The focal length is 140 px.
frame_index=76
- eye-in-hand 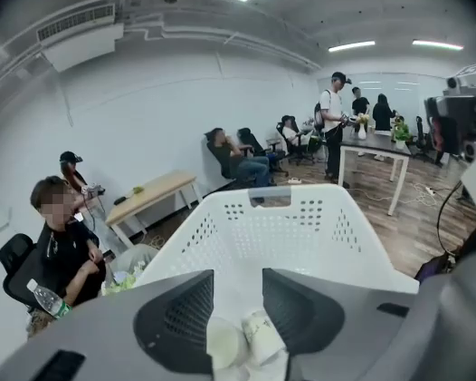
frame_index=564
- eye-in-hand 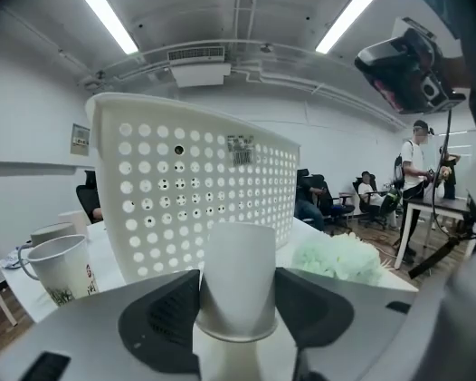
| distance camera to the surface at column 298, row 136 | 8.6 feet |
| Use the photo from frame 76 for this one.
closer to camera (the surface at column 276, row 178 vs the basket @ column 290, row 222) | the basket @ column 290, row 222 |
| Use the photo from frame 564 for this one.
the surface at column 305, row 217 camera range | 6.6 feet |
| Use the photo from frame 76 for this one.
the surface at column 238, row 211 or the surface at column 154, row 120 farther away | the surface at column 154, row 120 |
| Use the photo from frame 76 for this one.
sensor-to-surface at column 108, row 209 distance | 5.2 feet |
